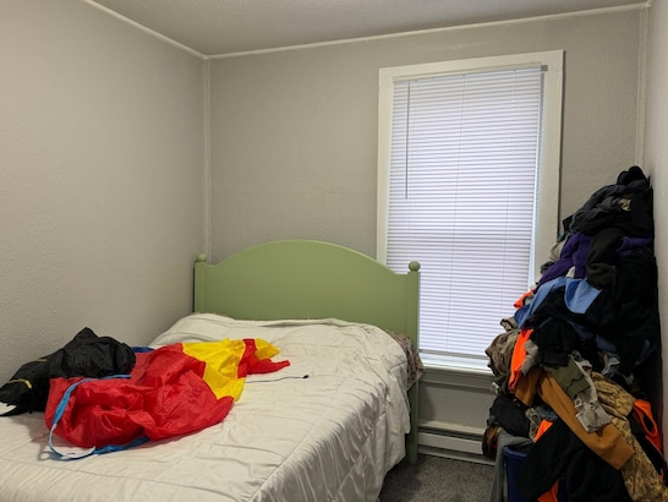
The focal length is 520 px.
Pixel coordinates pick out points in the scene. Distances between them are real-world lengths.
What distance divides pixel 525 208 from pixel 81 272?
7.49 ft

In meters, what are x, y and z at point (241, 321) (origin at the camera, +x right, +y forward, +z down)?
(-0.55, 3.11, 0.42)

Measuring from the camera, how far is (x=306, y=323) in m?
2.96

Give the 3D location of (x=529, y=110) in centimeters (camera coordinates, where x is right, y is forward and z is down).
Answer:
(103, 272, -74)

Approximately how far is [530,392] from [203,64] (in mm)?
2814

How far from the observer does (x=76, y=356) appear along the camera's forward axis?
2.14 meters

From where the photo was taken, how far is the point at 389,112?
2.99 m

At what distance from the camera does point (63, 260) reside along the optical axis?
2451 millimetres

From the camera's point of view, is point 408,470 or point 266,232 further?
point 266,232

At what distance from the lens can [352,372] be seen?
237cm

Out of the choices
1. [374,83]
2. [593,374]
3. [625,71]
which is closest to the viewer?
[593,374]

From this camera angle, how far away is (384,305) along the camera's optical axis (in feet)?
9.68

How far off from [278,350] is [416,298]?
2.65 ft

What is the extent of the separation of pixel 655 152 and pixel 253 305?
7.41 ft

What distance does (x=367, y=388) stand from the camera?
2258 mm

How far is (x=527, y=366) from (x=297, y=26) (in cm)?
212

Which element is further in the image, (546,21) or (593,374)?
(546,21)

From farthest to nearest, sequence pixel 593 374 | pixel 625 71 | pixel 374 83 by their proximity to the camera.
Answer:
1. pixel 374 83
2. pixel 625 71
3. pixel 593 374

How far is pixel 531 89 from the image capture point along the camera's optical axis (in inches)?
107

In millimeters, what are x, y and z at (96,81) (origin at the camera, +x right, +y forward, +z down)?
(-1191, 2616, -848)

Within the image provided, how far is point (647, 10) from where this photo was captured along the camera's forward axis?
249cm

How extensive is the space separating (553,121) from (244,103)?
1.87 meters
